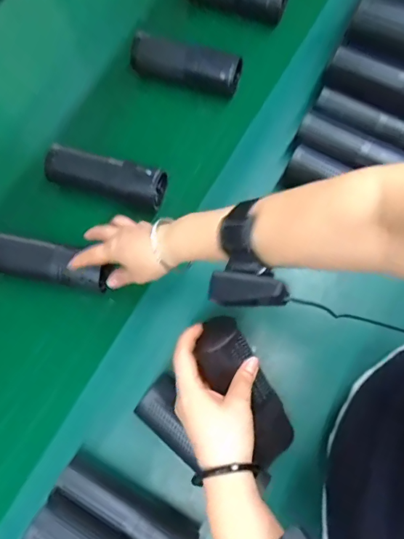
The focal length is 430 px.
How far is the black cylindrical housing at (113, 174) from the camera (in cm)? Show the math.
Edges: (44, 161), (164, 194)
True size ≈ 17.3 cm
Size in pixels = √((164 − 44)² + (194 − 161)²) = 124 px
Distance from the camera = focal length × true size ÷ size in pixels = 430 × 17.3 ÷ 124 = 60.0 cm
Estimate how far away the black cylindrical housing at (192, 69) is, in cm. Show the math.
Edges: (130, 51), (239, 78)
True size ≈ 16.6 cm
Size in pixels = √((239 − 130)² + (78 − 51)²) = 112 px
Distance from the camera = focal length × true size ÷ size in pixels = 430 × 16.6 ÷ 112 = 63.7 cm
